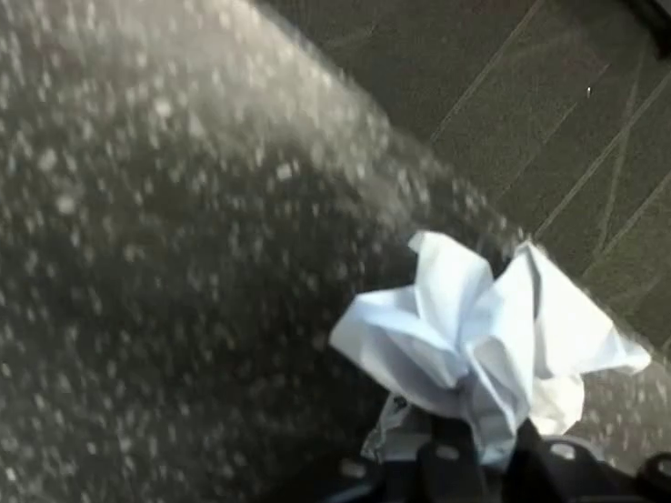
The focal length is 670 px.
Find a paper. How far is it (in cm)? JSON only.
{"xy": [477, 344], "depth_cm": 14.0}
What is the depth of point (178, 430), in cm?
17.7
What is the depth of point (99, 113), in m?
0.156
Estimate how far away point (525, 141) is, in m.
1.029
